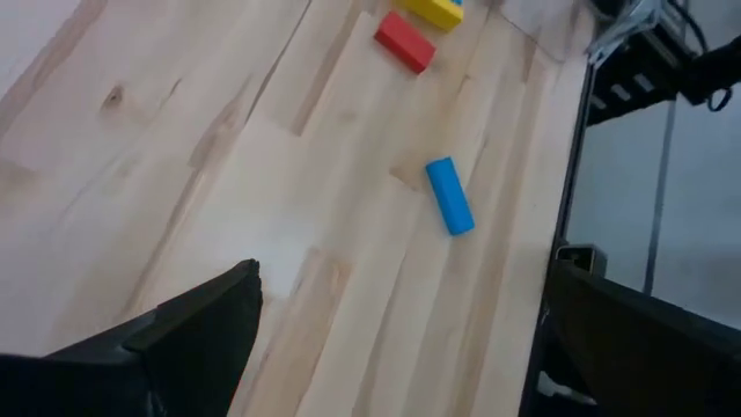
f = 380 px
[request] Would you mind estimating how wide the small solid red rectangular block @ (x=397, y=35) is?
[reply] Approx. 3.3 cm
[request] How long do you think the small solid red rectangular block @ (x=397, y=35) is?
[reply] Approx. 6.0 cm
[request] camera to the blue block @ (x=441, y=168) distance pls
[reply] Approx. 36.9 cm
